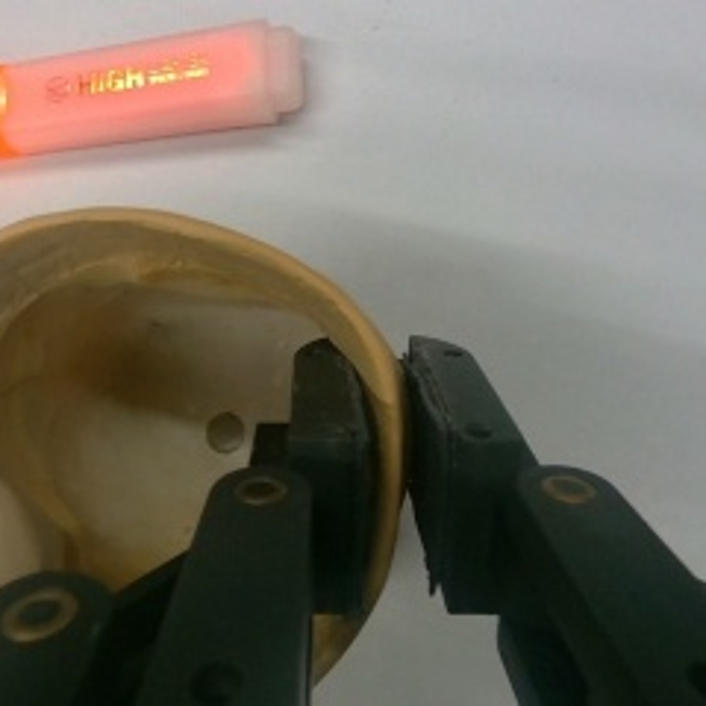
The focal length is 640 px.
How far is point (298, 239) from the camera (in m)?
0.162
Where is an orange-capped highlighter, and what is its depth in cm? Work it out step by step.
Pixel: (213, 80)
Endpoints: (85, 55), (96, 143)
Size in the image = √((96 - 85)² + (143 - 55)²) = 89 px
True size ≈ 2.2 cm
Depth = focal length · true size / size in the image = 640 · 2.2 / 89 = 15.8 cm
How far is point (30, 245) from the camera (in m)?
0.075
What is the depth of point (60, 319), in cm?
9.4
